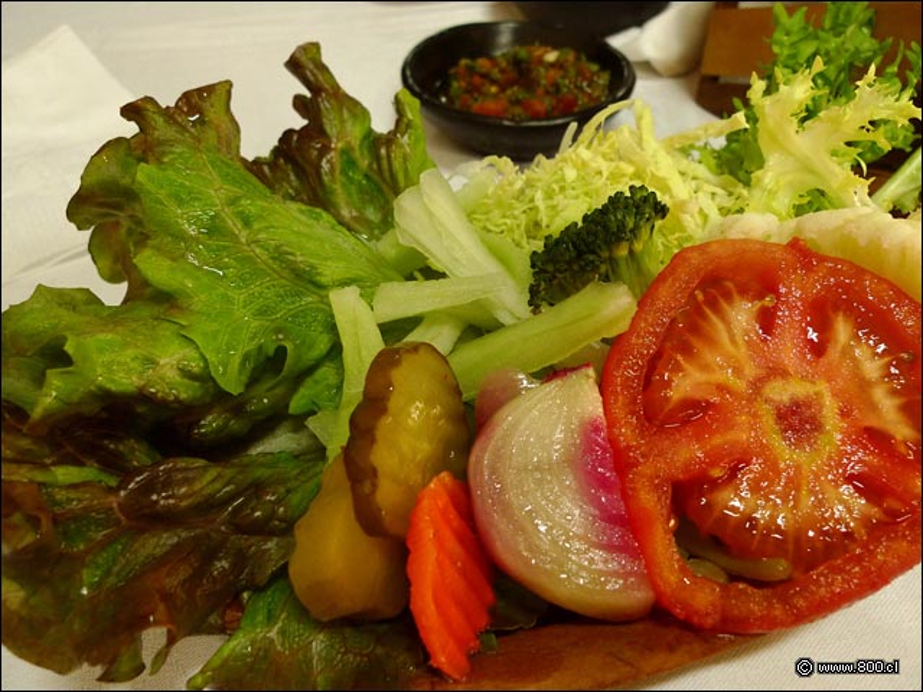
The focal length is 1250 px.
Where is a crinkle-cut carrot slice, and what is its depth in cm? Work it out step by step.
Location: (447, 575)
Edges: (440, 473), (456, 679)
Size in the image = √((456 − 440)² + (679 − 473)²) = 207 px
Physical size ≈ 4.1 cm
Depth = focal length × physical size ÷ size in the image = 1250 × 4.1 ÷ 207 = 24.8 cm
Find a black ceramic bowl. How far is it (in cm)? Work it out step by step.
Location: (496, 42)
Edges: (404, 85), (632, 82)
Size in the image = √((632 − 404)² + (85 − 82)²) = 228 px
Physical size ≈ 9.2 cm
Depth = focal length × physical size ÷ size in the image = 1250 × 9.2 ÷ 228 = 50.4 cm
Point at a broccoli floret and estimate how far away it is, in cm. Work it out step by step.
Location: (600, 248)
Edges: (530, 293), (668, 208)
Size in the image = √((668 − 530)² + (293 − 208)²) = 162 px
Physical size ≈ 3.8 cm
Depth = focal length × physical size ÷ size in the image = 1250 × 3.8 ÷ 162 = 29.3 cm
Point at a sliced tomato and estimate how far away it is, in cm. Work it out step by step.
Location: (769, 430)
Edges: (754, 242), (786, 626)
Size in the image = √((786 − 754)² + (626 − 242)²) = 385 px
Physical size ≈ 7.9 cm
Depth = focal length × physical size ÷ size in the image = 1250 × 7.9 ÷ 385 = 25.6 cm
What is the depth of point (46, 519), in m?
0.253
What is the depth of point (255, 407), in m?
0.293
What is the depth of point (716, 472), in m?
0.255
